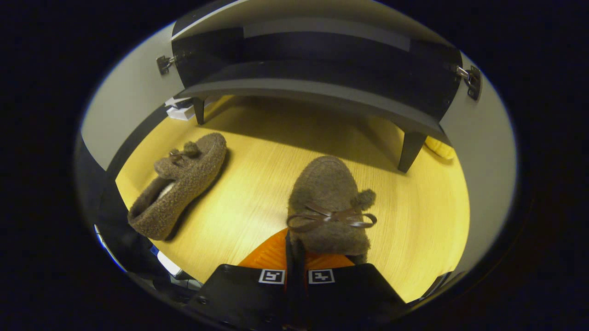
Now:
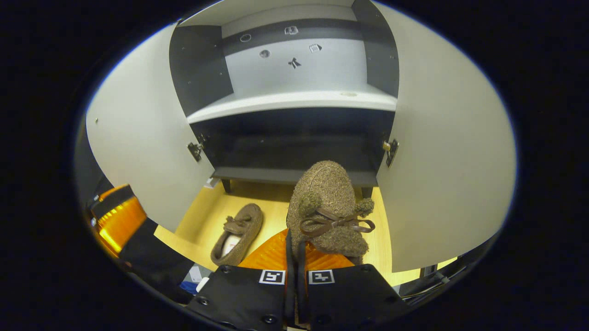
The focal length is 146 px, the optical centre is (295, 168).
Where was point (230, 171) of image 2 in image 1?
[200, 86]
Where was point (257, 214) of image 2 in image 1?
[216, 150]
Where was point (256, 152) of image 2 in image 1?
[248, 67]
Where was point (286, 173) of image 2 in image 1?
[282, 81]
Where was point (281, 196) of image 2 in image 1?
[269, 131]
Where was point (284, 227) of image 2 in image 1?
[257, 181]
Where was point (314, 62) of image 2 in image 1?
out of view
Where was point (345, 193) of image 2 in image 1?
moved
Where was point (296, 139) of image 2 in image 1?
[311, 60]
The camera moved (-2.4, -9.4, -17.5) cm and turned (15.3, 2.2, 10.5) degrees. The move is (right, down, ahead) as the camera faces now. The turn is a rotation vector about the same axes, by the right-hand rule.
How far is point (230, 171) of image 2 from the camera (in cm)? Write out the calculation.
Same point in image 1: (200, 86)
Lens distortion: too large to triangulate
Depth by eye ≈ 39.5 cm
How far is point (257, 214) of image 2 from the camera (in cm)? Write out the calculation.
Same point in image 1: (216, 150)
Lens distortion: too large to triangulate
Depth by eye ≈ 36.0 cm
